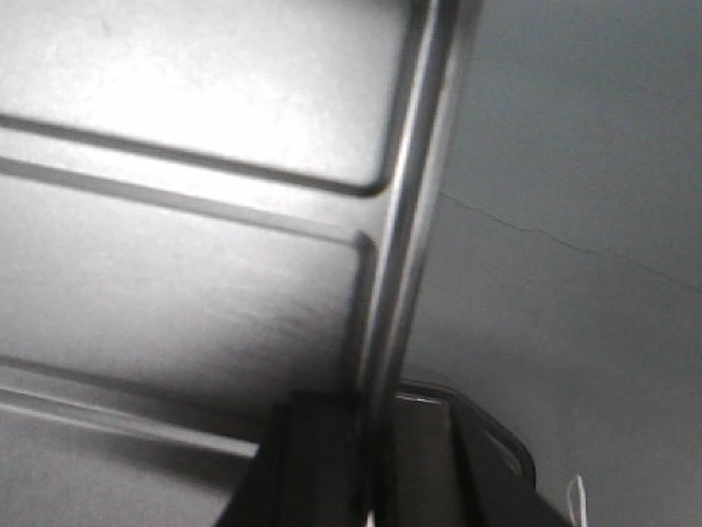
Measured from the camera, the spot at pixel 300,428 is 4.1 in away.
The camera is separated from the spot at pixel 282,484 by 3.6 in.
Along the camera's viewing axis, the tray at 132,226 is 4.6 in out.
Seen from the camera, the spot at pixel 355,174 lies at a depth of 4.5 in.
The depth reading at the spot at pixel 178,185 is 4.4 in.
